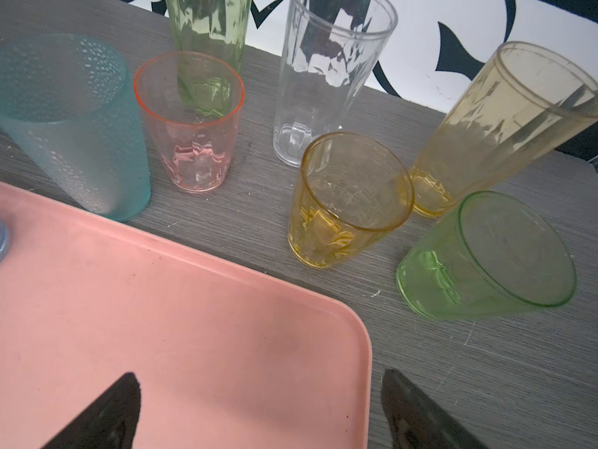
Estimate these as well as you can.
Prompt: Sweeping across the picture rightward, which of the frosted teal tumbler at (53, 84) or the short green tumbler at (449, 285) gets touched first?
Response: the frosted teal tumbler

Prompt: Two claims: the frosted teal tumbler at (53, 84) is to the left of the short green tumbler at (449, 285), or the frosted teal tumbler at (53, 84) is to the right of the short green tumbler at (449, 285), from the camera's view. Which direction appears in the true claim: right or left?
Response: left

